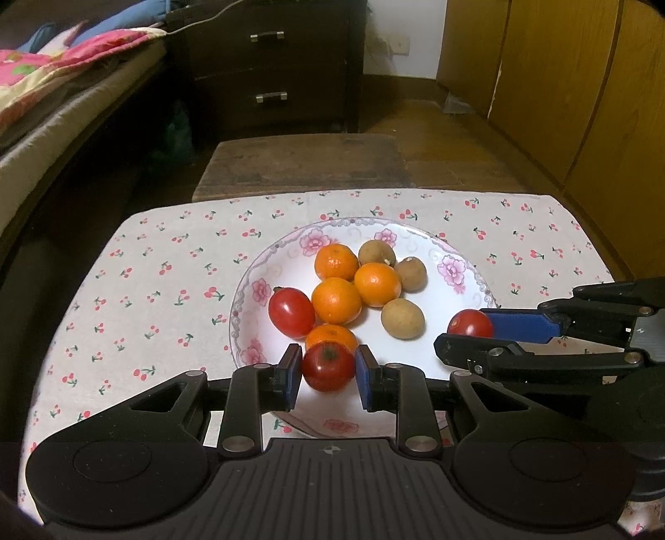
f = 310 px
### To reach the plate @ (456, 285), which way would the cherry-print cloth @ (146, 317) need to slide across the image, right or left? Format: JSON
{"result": "right"}

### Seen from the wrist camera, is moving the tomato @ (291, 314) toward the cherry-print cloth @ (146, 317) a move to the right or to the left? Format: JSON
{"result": "left"}

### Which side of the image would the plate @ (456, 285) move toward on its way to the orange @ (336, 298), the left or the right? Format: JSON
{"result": "left"}

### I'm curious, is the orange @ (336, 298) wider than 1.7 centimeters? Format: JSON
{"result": true}

